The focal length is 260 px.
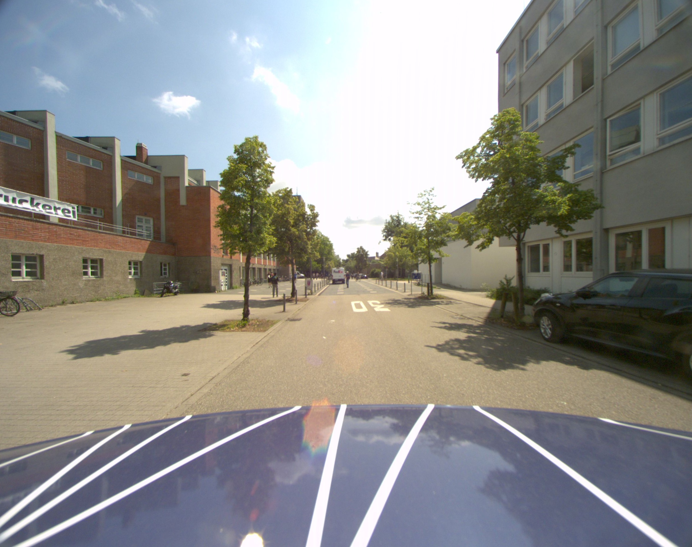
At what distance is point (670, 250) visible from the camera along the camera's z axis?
27.2 ft

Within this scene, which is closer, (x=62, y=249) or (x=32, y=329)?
(x=32, y=329)

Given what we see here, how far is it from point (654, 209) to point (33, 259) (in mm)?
25071

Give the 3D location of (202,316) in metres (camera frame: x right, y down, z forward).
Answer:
(-5.89, 1.75, 10.54)

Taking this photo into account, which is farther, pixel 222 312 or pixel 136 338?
pixel 222 312

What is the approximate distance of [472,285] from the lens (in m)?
21.3

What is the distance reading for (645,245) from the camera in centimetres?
900

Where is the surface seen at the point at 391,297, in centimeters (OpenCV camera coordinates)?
(313, 166, 1764)

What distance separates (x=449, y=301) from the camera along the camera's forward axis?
15.0 metres

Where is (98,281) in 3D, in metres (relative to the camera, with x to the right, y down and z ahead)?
(-14.14, 0.45, 14.64)

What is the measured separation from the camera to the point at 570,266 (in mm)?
12511

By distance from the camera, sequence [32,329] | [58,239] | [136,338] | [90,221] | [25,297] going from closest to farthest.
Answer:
[136,338], [32,329], [25,297], [58,239], [90,221]

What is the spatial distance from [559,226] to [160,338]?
10.9 meters

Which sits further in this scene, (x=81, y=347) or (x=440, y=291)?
(x=440, y=291)

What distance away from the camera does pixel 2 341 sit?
6.61m

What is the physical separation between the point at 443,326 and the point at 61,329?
1210cm

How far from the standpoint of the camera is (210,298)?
58.0 ft

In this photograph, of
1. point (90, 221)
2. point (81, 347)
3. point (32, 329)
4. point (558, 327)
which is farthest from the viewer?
point (90, 221)

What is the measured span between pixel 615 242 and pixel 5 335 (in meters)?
20.3

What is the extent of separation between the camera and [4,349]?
233 inches

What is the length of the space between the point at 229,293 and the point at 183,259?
4832 millimetres

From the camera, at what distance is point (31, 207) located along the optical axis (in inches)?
469

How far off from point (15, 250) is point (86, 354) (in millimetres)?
10460
